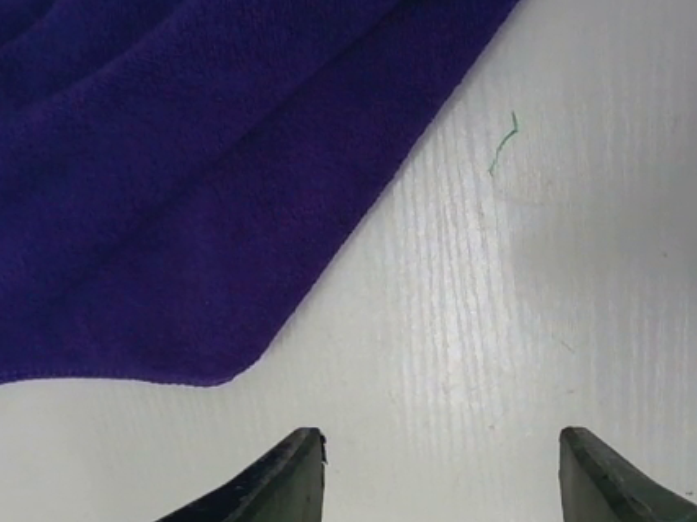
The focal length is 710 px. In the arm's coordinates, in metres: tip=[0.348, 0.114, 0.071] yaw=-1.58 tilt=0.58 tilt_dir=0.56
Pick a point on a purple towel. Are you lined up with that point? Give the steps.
Purple towel: pixel (82, 150)
Going straight down, the gripper lands at: (514, 338)
Error right in the image ≈ -0.124 m
Error up in the image ≈ 0.051 m
Image right, in the arm's axes = (cos(yaw), sin(yaw)) = (cos(-1.58), sin(-1.58)) = (-0.009, -1.000)
Image up, in the arm's axes = (-sin(yaw), cos(yaw)) = (1.000, -0.009)
Move = error right × image right + error up × image up = -0.124 × (-0.009, -1.000) + 0.051 × (1.000, -0.009) = (0.052, 0.124) m
New position = tip + move = (0.348, 0.114) + (0.052, 0.124) = (0.400, 0.238) m
Length of the move = √(0.052² + 0.124²) = 0.134 m
Lined up (within 0.02 m)? 0.134 ≥ 0.02, so no
